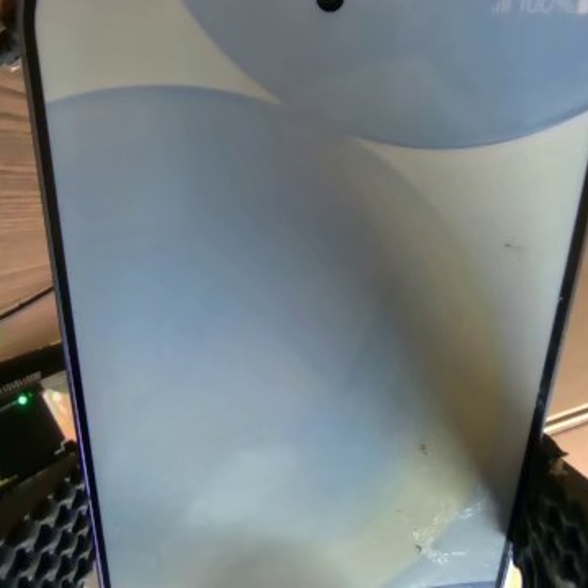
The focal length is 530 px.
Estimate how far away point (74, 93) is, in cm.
6.8
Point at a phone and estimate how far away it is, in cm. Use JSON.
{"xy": [320, 157], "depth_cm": 7.0}
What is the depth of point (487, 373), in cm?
8.0
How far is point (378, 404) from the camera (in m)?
0.083
